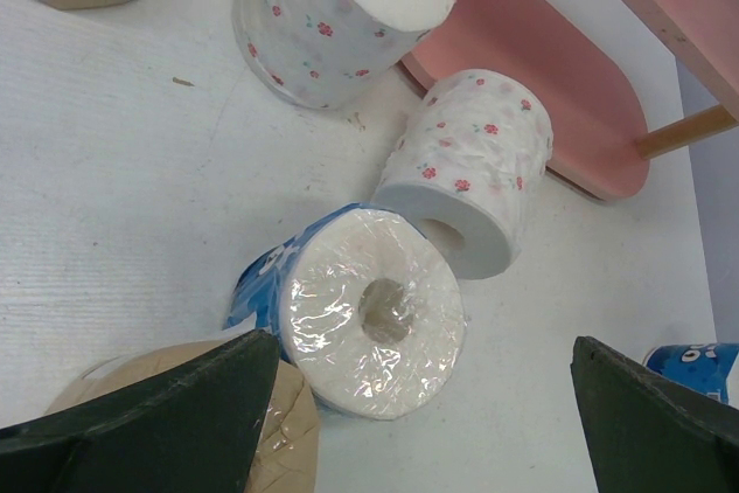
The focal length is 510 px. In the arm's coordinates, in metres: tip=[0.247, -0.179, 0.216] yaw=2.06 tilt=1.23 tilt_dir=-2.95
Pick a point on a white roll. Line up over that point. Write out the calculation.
White roll: at (465, 168)
Spot straight below the gripper: (215, 374)
Error right in the image: about 0.107 m
Error up in the image: about 0.130 m
Image right, in the arm's axes = (cos(yaw), sin(yaw)) = (cos(2.06), sin(2.06)) = (-0.470, 0.883)
Image up, in the arm's axes = (-sin(yaw), cos(yaw)) = (-0.883, -0.470)
Move = error right * image right + error up * image up = 0.107 * (-0.470, 0.883) + 0.130 * (-0.883, -0.470) = (-0.165, 0.033) m
Target = tip + move = (0.247, -0.179) + (-0.165, 0.033) = (0.082, -0.146) m
Length of the move = sqrt((-0.165)^2 + 0.033^2) = 0.168 m
Lined up to begin with (within 0.02 m)? 0.168 >= 0.02, so no
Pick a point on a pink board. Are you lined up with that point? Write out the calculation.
Pink board: at (725, 35)
Spot straight below the gripper: (215, 374)
Error right in the image: about 0.288 m
Error up in the image: about 0.265 m
Image right, in the arm's axes = (cos(yaw), sin(yaw)) = (cos(2.06), sin(2.06)) = (-0.470, 0.883)
Image up, in the arm's axes = (-sin(yaw), cos(yaw)) = (-0.883, -0.470)
Move = error right * image right + error up * image up = 0.288 * (-0.470, 0.883) + 0.265 * (-0.883, -0.470) = (-0.369, 0.130) m
Target = tip + move = (0.247, -0.179) + (-0.369, 0.130) = (-0.122, -0.049) m
Length of the move = sqrt((-0.369)^2 + 0.130^2) = 0.391 m
Lined up (within 0.02 m)? 0.391 >= 0.02, so no
